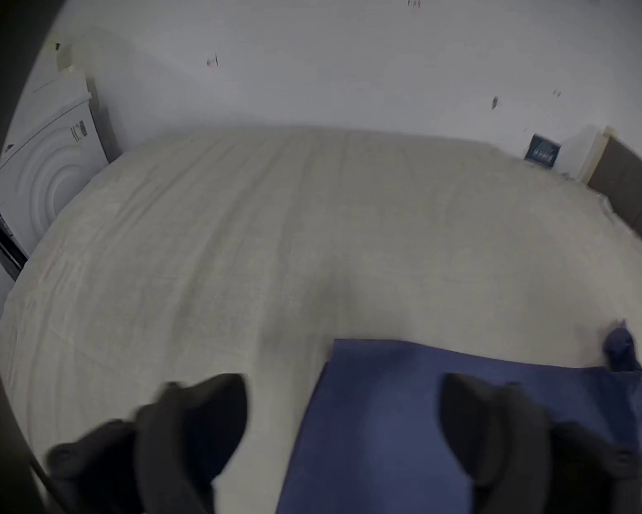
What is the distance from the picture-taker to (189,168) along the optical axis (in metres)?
0.497

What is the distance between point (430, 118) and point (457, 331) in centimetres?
75.1

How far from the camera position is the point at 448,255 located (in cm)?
28.6

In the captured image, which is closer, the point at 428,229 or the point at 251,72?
the point at 428,229

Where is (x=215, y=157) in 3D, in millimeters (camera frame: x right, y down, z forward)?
(-266, -247, 524)

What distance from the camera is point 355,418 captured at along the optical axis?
16.2 cm

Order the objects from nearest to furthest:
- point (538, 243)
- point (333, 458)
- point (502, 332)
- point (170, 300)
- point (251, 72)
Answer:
point (333, 458), point (502, 332), point (170, 300), point (538, 243), point (251, 72)

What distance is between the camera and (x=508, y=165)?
0.539 metres

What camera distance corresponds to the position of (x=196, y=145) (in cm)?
61.0

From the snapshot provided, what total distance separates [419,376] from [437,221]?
0.794ft

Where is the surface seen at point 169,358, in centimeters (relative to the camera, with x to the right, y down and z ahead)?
(-16.1, 10.3, 20.1)

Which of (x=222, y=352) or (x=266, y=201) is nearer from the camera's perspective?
(x=222, y=352)

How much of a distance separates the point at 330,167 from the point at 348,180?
6.4 cm

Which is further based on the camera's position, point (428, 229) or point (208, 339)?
point (428, 229)

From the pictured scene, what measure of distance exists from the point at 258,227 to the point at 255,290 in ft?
0.353

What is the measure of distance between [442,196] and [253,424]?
438 millimetres

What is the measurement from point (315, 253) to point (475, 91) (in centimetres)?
80.2

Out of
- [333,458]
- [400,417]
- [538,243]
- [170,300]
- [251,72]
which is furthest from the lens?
[251,72]

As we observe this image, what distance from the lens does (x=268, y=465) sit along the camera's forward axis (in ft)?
0.461

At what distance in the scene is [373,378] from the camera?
0.609 feet

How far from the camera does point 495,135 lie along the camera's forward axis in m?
0.638

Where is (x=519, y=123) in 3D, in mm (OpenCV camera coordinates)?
(718, -518, 574)

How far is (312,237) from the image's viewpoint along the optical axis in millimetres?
311
